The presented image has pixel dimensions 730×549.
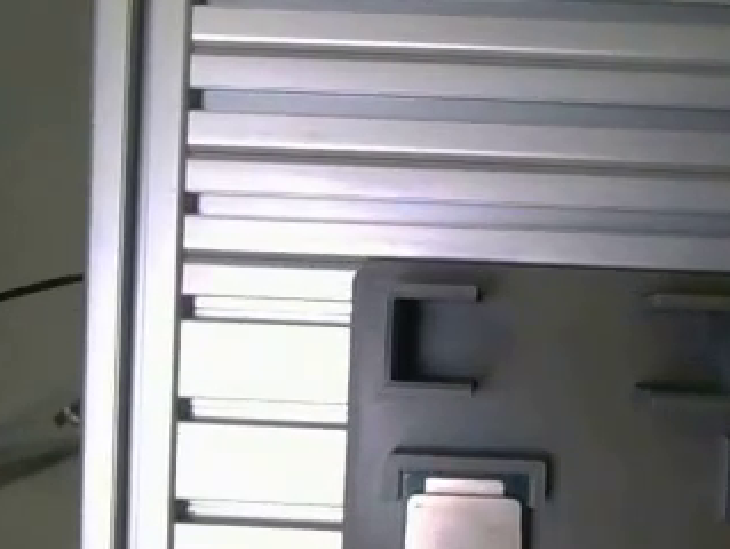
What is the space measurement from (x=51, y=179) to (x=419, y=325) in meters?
1.007

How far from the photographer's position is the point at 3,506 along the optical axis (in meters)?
1.222

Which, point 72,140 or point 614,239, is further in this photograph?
point 72,140

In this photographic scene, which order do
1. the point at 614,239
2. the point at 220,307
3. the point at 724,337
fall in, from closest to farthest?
the point at 724,337
the point at 614,239
the point at 220,307

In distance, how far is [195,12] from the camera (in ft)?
1.191

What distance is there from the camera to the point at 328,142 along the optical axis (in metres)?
0.355

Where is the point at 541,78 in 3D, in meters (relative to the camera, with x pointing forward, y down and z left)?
(0.345, -0.074, -0.067)

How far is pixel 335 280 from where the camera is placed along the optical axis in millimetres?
351

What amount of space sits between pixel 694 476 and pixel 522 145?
0.141 m

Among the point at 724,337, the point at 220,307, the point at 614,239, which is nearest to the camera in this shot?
the point at 724,337

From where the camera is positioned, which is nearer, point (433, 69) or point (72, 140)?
point (433, 69)

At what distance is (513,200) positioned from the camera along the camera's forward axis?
0.344 m

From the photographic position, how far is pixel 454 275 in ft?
1.117

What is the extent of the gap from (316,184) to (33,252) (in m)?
0.975

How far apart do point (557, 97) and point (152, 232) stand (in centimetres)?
16.3

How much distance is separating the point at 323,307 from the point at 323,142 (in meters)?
0.063

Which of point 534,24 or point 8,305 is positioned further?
point 8,305

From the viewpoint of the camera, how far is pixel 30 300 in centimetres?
123.5

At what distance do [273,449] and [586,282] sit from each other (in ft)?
0.446

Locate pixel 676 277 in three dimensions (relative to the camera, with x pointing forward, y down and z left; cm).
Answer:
(33.1, 0.1, -11.7)

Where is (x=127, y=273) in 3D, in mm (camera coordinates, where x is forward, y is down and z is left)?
(364, 0, 91)

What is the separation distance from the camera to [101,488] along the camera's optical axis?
1.172ft

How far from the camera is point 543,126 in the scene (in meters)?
0.344
